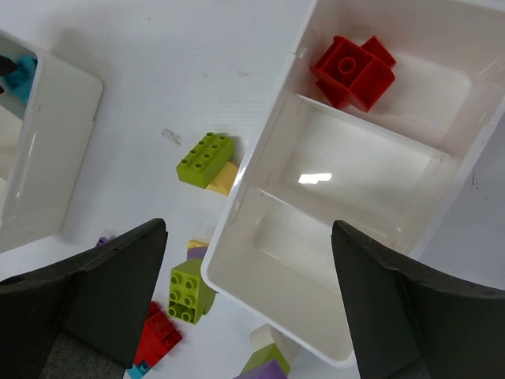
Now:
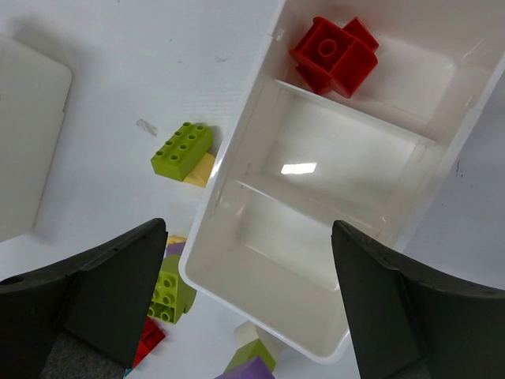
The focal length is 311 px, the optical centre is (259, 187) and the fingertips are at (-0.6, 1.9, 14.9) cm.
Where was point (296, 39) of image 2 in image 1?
[316, 57]
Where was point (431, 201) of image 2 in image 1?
[445, 212]
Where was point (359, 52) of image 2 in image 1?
[377, 69]
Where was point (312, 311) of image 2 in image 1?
[327, 316]
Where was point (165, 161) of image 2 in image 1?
[190, 169]
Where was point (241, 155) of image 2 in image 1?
[263, 165]
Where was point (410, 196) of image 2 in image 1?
[425, 207]
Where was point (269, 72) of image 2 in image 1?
[291, 87]
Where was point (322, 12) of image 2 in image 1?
[342, 31]
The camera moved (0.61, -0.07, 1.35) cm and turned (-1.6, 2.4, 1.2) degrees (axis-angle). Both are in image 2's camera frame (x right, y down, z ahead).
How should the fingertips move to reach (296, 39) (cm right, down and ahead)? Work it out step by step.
Same point in image 1: (316, 57)
Lens distortion: small
Corrected for the turn = (316, 57) rotated by (1.6, -2.4, -1.2) degrees = (300, 47)
Parallax in y = 47 - 39 = 8 px, too small to triangulate
Estimated depth ≈ 24.4 cm
Right of the camera = (x - centre x) × depth / focal length = (296 - 259) × 24.4 / 311 = 2.9 cm
Down from the camera = (y - centre y) × depth / focal length = (39 - 187) × 24.4 / 311 = -11.6 cm
Offset = (right, down, depth) - fingertips = (2.9, -11.6, 24.4) - (-0.6, 1.9, 14.9) = (3.5, -13.5, 9.5) cm
Between the fingers? no
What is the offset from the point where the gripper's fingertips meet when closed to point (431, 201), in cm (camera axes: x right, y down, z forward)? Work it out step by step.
Same point in image 1: (445, 212)
Lens distortion: small
Corrected for the turn = (445, 212) rotated by (1.6, -2.4, -1.2) degrees = (428, 199)
Parallax in x = 428 - 431 = -3 px, too small to triangulate
Estimated depth ≈ 19.1 cm
Right of the camera = (x - centre x) × depth / focal length = (431 - 259) × 19.1 / 311 = 10.6 cm
Down from the camera = (y - centre y) × depth / focal length = (201 - 187) × 19.1 / 311 = 0.9 cm
Offset = (right, down, depth) - fingertips = (10.6, 0.9, 19.1) - (-0.6, 1.9, 14.9) = (11.2, -1.0, 4.2) cm
Between the fingers? no
